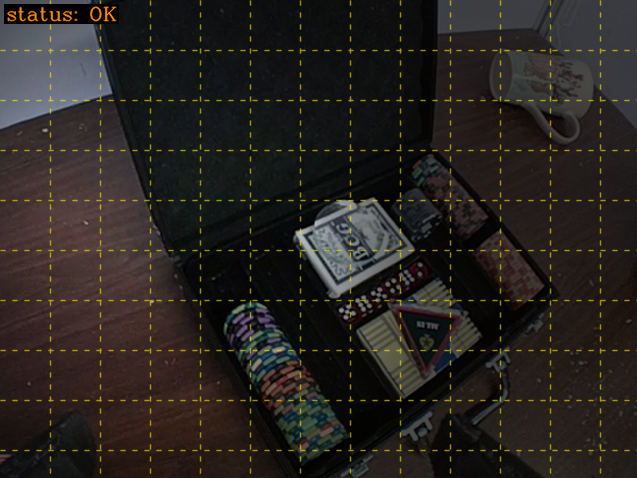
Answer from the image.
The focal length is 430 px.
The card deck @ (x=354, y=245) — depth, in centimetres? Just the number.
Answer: 35.8
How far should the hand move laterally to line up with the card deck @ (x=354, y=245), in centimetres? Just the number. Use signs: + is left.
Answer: -7.7
